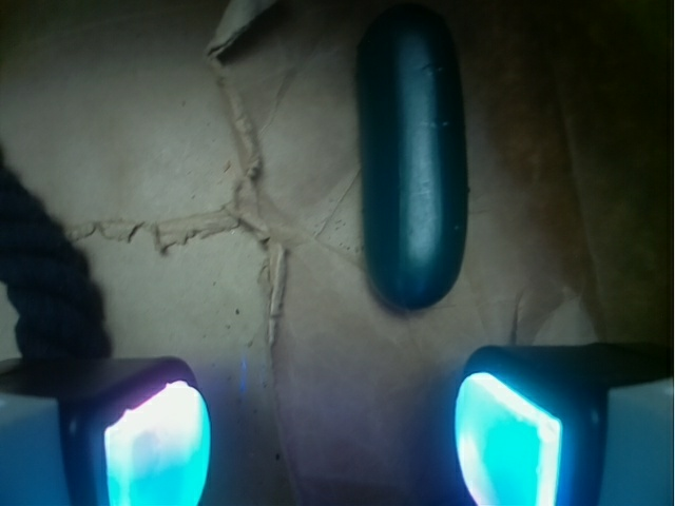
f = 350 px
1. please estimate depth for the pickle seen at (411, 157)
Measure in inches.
3.2 in
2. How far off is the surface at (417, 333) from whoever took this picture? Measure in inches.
3.7 in
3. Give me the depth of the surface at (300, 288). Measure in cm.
9.2 cm
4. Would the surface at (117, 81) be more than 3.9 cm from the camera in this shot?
yes
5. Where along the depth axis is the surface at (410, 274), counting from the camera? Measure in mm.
82 mm
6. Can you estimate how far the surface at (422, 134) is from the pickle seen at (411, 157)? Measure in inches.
0.2 in
